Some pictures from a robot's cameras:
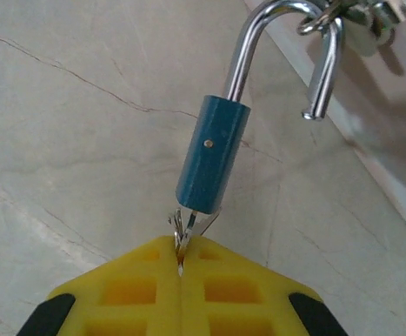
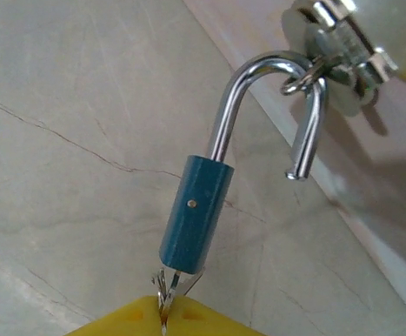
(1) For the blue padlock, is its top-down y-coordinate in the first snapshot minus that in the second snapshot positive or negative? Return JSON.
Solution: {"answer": "negative"}
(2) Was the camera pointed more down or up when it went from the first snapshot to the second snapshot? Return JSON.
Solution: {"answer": "up"}
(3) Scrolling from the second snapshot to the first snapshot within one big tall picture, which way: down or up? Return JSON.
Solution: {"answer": "down"}
